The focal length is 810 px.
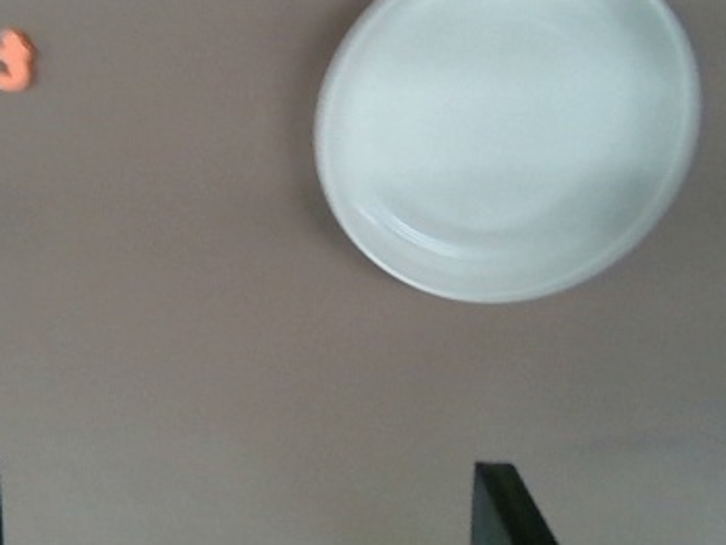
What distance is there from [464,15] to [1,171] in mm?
265

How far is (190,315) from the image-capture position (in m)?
0.485

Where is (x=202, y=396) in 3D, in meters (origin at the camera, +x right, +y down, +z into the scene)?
(-0.102, 0.078, 0.515)

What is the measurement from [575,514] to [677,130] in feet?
0.956

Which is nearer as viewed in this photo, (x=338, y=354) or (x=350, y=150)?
(x=350, y=150)

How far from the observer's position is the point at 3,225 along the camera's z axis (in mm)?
444

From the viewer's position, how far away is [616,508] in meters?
0.595

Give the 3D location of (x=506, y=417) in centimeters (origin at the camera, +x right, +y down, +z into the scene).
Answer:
(9.2, 9.3, 54.6)

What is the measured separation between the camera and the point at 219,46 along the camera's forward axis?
1.337ft

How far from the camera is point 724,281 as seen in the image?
1.675ft

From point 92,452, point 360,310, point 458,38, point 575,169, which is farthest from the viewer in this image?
point 92,452

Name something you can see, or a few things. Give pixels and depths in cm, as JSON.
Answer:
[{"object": "beige plate", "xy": [508, 121], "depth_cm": 43.9}]

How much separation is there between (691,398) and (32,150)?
1.443ft

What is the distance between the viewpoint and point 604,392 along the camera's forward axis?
1.783 ft

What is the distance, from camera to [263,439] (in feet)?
1.762

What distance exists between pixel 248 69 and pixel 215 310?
0.494 feet

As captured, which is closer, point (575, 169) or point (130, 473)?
point (575, 169)

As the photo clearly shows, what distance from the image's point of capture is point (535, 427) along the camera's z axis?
0.553 meters
